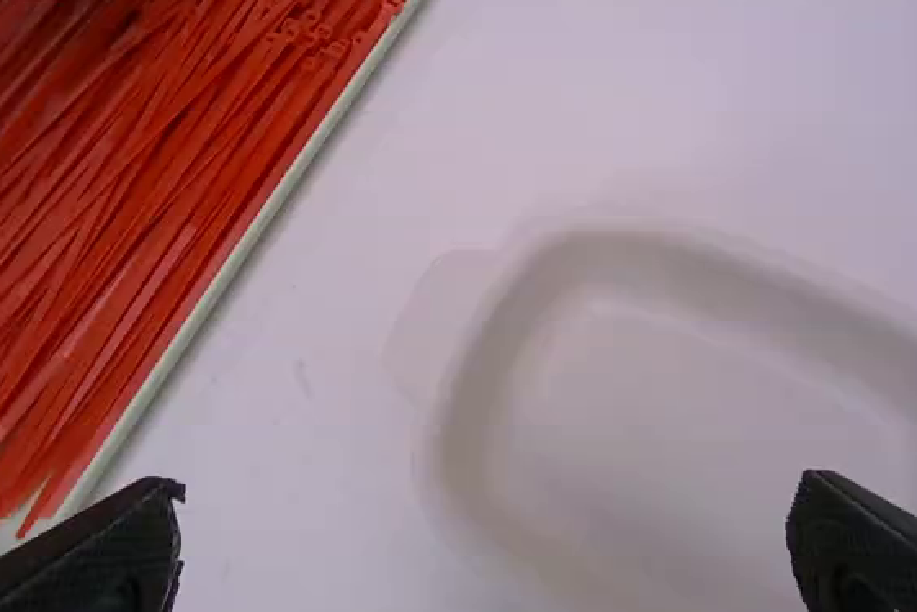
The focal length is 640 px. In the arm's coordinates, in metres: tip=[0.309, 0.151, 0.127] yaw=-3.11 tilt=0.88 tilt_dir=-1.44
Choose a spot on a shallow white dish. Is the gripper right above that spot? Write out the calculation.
Shallow white dish: at (499, 261)
Where the gripper would land: (545, 542)
Gap right in the image ≈ -0.011 m
Gap up in the image ≈ 0.098 m
Image right, in the arm's axes = (cos(yaw), sin(yaw)) = (cos(-3.11), sin(-3.11)) = (-1.000, -0.032)
Image up, in the arm's axes = (-sin(yaw), cos(yaw)) = (0.032, -1.000)
Move = gap right * image right + gap up * image up = -0.011 * (-1.000, -0.032) + 0.098 * (0.032, -1.000) = (0.014, -0.098) m
Target = tip + move = (0.309, 0.151) + (0.014, -0.098) = (0.323, 0.053) m
Length of the move = sqrt(0.014^2 + (-0.098)^2) = 0.099 m
Lined up (within 0.02 m)? 0.099 >= 0.02, so no
